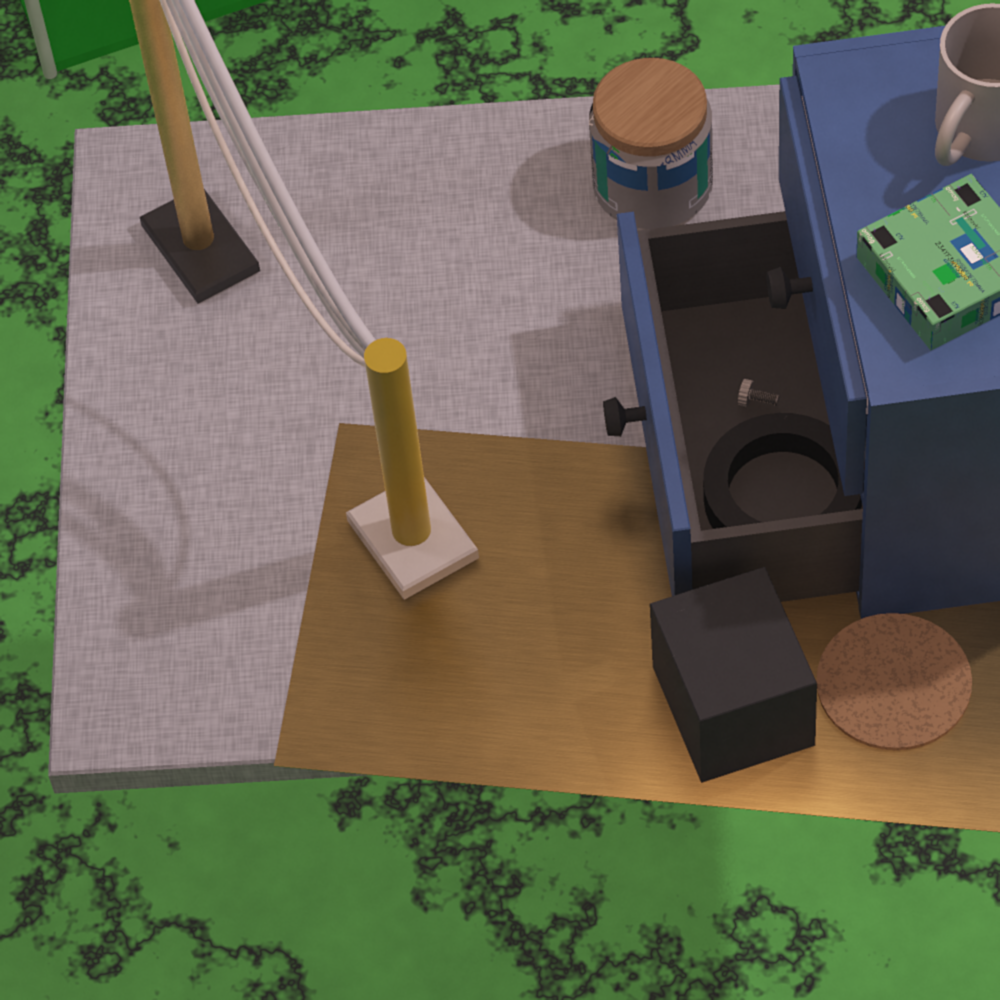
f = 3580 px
### Say the depth of the box at pixel column 733, row 674. Answer in feet. Roughly is fine.
It's about 8 feet away.

### what depth is the coaster at pixel column 894, row 681 at
Answer in feet. Roughly is fine.
It's roughly 8 feet from the lens.

### is the mug at pixel column 969, row 87 further away than 16 feet from cam
Yes or no?
No.

### Estimate how far from the lens pixel column 857, row 684 is. Answer in feet. Roughly is fine.
It's roughly 8 feet from the lens.

### How far back from the lens is pixel column 861, row 653, in feet? Roughly is fine.
Looks like 8 feet.

### How far off is pixel column 168, row 219 from whoever took this picture, in feet? Roughly is fine.
That's 9 feet.

### Depth estimate for pixel column 729, row 683, please. Answer in feet. Roughly is fine.
I'd estimate 8 feet.

### Can you tell how far pixel column 430, row 518 is from the camera, in feet? Roughly is fine.
Somewhere near 8 feet.

